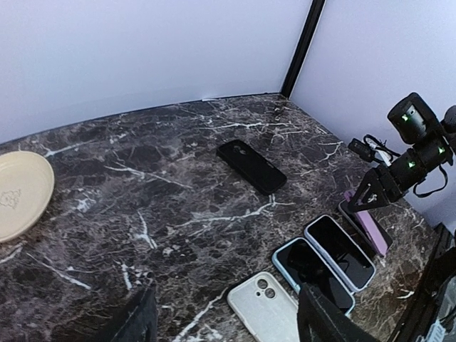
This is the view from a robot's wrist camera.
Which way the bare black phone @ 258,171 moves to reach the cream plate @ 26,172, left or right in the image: left.
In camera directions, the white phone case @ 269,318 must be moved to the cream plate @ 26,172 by 16.6 inches to the left, 7.7 inches up and 2.5 inches forward.
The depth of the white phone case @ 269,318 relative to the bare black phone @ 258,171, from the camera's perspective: closer.
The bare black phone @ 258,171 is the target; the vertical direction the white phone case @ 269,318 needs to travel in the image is up.
